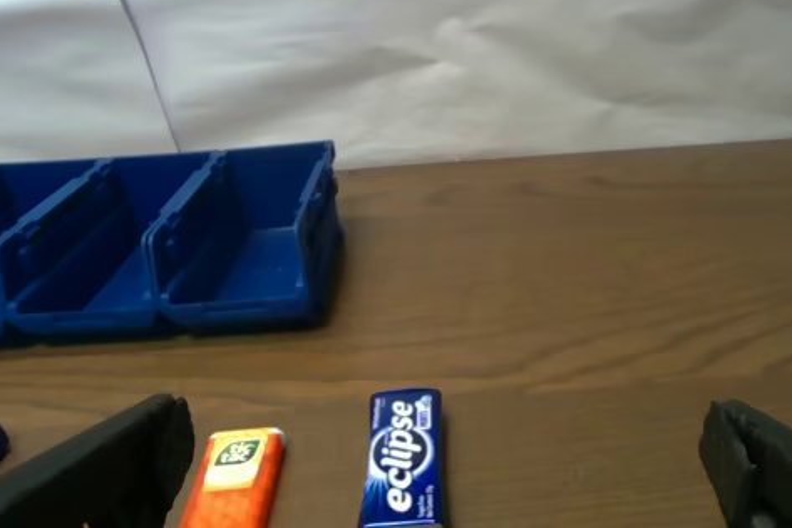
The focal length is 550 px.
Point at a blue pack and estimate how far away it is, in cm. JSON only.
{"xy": [406, 486], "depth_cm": 24.9}
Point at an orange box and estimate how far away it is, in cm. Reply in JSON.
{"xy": [230, 503], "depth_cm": 25.5}
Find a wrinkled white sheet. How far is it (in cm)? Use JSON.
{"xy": [427, 42], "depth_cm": 55.2}
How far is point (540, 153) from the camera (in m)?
0.621
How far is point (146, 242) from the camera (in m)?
0.348
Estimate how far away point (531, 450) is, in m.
0.288
